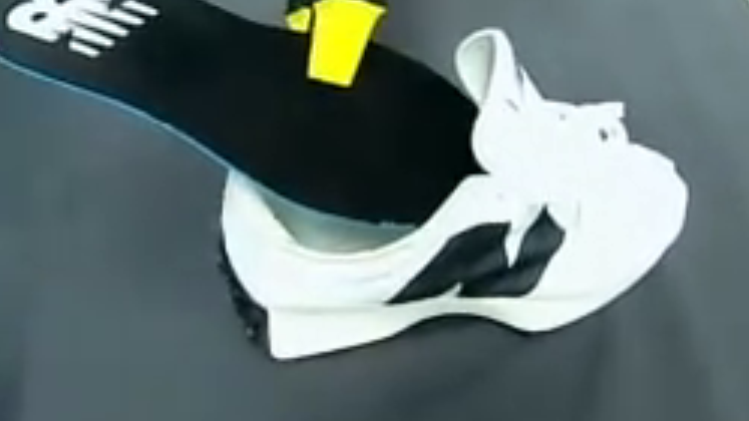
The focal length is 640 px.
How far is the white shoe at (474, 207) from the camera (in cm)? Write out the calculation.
Actual size ≈ 24.9 cm
Opposite edges: (257, 336), (620, 122)
Size in the image = sqrt((620 - 257)^2 + (336 - 122)^2) = 421 px
Depth = focal length * actual size / size in the image = 640 * 24.9 / 421 = 37.9 cm
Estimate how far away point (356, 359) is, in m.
0.37
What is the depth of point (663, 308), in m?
0.40
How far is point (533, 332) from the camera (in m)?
0.38
